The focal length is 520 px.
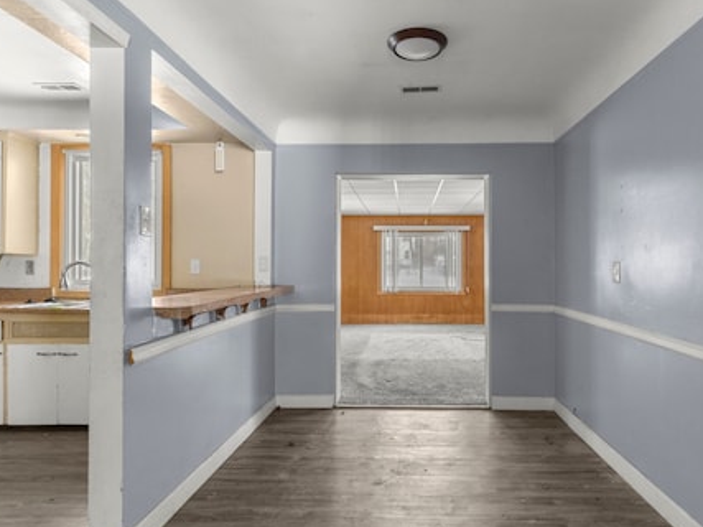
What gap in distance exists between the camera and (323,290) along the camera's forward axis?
4635mm

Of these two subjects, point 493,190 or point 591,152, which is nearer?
point 591,152

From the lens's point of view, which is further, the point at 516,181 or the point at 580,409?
the point at 516,181

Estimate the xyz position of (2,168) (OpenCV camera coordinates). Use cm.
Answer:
(-271, -74, 435)

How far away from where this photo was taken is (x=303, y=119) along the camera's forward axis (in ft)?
14.7

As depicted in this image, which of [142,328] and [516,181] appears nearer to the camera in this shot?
[142,328]

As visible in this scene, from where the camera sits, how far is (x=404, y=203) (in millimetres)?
9147

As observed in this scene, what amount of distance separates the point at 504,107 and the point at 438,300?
7209mm

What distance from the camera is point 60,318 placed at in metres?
4.03

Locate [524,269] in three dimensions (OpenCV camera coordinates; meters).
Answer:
(1.53, 0.05, 4.47)

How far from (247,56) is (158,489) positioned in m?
2.40

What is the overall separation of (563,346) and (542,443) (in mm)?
922

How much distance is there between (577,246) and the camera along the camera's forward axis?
382 centimetres

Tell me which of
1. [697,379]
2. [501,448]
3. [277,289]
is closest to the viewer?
[697,379]

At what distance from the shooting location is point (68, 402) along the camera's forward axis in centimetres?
405

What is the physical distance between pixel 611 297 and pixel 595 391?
2.36ft

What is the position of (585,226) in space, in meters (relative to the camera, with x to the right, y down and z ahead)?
(1.70, -0.27, 3.63)

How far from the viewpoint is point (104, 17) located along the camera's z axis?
212 cm

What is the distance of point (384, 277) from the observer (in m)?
11.1

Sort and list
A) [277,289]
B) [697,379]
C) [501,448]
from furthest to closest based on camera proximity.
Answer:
[277,289]
[501,448]
[697,379]

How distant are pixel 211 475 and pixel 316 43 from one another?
101 inches

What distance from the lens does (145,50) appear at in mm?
2452

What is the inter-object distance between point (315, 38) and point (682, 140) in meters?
1.94
